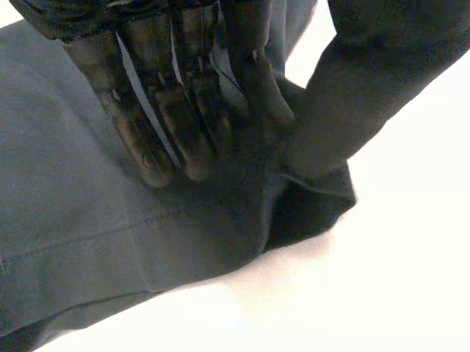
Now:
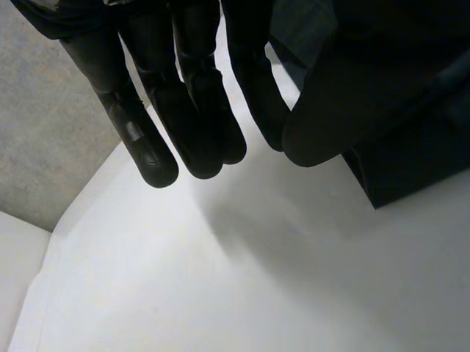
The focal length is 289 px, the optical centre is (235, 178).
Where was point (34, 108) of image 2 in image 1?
out of view
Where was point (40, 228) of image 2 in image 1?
out of view
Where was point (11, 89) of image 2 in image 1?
out of view
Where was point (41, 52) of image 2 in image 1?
out of view
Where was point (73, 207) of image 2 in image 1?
out of view
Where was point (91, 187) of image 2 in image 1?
out of view
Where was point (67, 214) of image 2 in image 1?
out of view
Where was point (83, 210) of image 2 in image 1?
out of view
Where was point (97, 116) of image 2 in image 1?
out of view
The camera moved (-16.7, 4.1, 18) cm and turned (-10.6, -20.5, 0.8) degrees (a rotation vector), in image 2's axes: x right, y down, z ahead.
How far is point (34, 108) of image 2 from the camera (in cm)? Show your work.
Match in image 1: out of view, so can't triangulate
Estimated depth ≈ 48.7 cm
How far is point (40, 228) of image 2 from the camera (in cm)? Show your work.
Match in image 1: out of view, so can't triangulate
Estimated depth ≈ 54.3 cm
